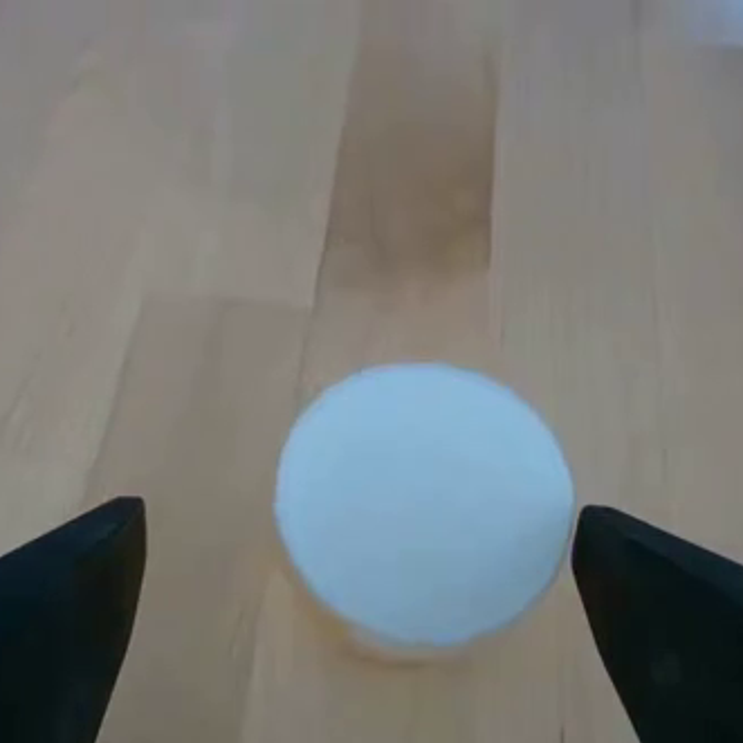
Find the true width of the orange bottle at <425, 508>. Answer in centimeters. Format: JSON

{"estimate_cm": 4.5}

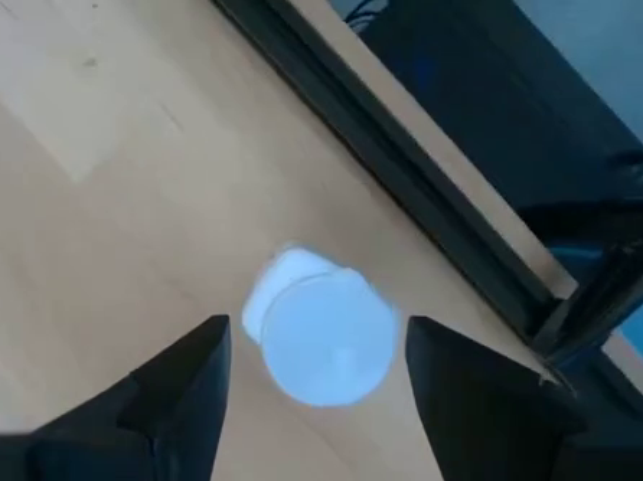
Find the true width of the white bottle at <320, 334>. Answer in centimeters. Format: JSON

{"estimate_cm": 5.2}

